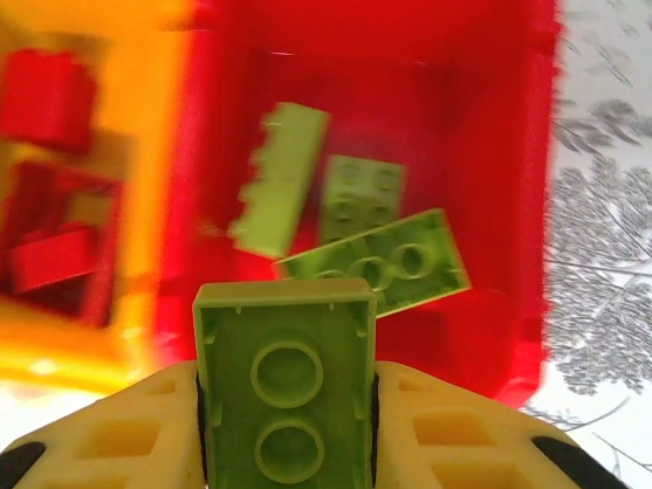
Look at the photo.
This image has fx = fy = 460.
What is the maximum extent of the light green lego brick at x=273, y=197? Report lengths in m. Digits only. 0.064
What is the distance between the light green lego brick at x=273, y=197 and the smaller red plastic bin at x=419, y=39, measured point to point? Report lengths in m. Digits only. 0.094
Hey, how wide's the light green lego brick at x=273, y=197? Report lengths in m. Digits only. 0.021
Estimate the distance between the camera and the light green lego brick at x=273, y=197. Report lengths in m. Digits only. 0.189
